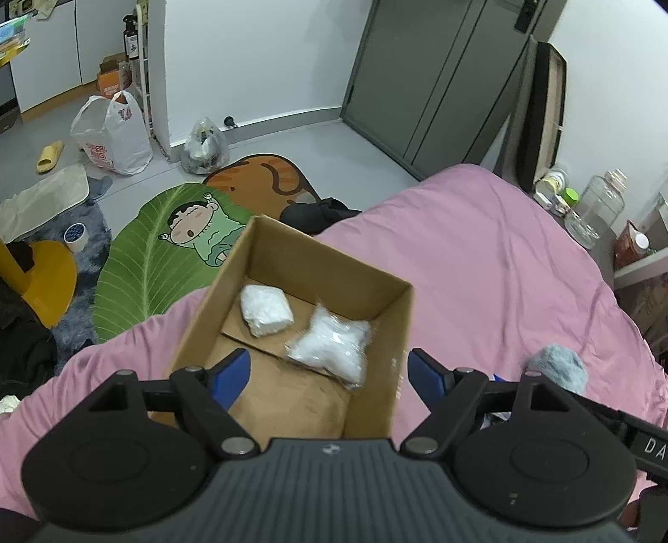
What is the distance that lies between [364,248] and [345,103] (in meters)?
1.39

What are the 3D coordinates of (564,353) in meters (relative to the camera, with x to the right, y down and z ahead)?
(0.286, 0.099, 0.300)

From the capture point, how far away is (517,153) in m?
0.68

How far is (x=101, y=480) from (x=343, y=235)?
0.38 meters

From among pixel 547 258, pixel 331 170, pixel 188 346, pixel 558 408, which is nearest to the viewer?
pixel 558 408

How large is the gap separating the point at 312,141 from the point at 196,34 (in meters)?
0.74

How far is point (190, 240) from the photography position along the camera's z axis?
2.936 feet

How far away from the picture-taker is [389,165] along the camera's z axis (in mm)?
1399

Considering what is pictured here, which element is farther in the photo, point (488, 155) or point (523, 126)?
point (488, 155)

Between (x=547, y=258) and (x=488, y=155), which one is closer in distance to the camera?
(x=547, y=258)

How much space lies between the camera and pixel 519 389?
0.260 feet

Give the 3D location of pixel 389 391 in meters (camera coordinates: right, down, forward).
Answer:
(0.041, 0.089, 0.219)

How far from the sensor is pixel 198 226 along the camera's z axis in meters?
0.93

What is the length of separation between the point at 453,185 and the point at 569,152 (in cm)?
71.3

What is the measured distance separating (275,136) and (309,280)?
4.073ft

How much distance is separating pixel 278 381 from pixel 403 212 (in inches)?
12.04

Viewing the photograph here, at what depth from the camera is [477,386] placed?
0.09 meters

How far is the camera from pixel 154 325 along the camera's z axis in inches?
10.91

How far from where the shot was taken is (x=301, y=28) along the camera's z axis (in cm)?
98.3

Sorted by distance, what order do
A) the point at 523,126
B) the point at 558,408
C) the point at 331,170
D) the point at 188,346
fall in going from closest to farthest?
1. the point at 558,408
2. the point at 188,346
3. the point at 523,126
4. the point at 331,170

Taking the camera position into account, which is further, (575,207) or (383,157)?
(383,157)

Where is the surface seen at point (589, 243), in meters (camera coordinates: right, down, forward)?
(0.673, -0.078, 0.620)

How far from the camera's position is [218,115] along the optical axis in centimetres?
109.5
